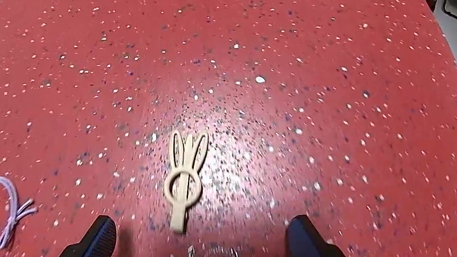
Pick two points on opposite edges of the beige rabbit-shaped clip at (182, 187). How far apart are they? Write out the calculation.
Real size ≈ 5.3 cm
Edge pixels: (177, 232), (190, 134)
Apparent size = √((190 − 177)² + (232 − 134)²) = 99 px
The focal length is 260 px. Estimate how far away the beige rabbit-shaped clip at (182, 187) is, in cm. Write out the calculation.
Depth = focal length × real size / apparent size = 260 × 5.3 / 99 = 13.9 cm
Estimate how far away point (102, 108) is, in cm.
15.6
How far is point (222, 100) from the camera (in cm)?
14.9
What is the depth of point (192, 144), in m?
0.141
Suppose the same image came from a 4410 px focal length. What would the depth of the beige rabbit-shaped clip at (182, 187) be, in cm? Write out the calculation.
Depth = focal length × real size / apparent size = 4410 × 5.3 / 99 = 236.1 cm
